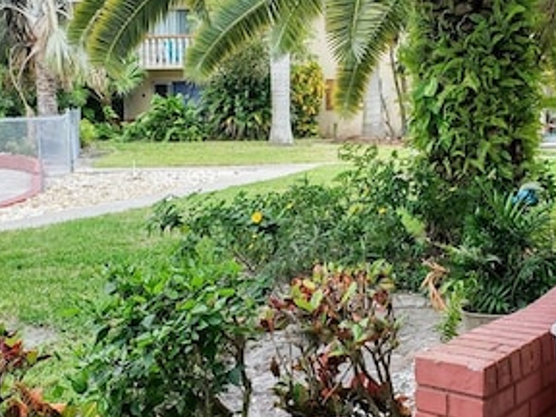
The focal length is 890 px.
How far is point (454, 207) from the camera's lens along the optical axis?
744 centimetres

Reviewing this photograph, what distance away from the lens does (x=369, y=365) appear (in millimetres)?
6057

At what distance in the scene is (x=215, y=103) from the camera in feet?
98.2

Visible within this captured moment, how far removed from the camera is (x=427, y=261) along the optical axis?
295 inches

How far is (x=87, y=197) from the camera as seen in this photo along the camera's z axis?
16.8 m

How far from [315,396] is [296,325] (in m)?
0.33

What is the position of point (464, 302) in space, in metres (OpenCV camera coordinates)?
(1.31, 0.66, 6.15)

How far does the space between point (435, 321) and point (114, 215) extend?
8071 mm

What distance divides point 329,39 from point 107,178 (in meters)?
12.4

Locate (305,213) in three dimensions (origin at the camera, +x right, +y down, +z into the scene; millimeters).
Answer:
(240, 39, 7469)

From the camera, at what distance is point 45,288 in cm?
904

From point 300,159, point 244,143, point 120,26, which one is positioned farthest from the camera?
point 244,143

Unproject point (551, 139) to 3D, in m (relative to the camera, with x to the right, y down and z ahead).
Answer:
(7.18, -1.80, 22.82)

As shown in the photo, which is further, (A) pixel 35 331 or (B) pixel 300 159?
(B) pixel 300 159

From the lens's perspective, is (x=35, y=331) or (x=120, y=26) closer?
(x=35, y=331)

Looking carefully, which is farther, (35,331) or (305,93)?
(305,93)

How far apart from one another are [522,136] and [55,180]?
13412 millimetres

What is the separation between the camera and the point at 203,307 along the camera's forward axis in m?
3.31

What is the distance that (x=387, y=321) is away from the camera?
403 centimetres

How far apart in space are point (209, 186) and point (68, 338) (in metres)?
10.5

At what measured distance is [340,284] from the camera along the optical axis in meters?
4.06

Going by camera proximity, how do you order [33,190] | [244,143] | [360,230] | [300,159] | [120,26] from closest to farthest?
[360,230] → [120,26] → [33,190] → [300,159] → [244,143]

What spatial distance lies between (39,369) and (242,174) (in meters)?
13.1
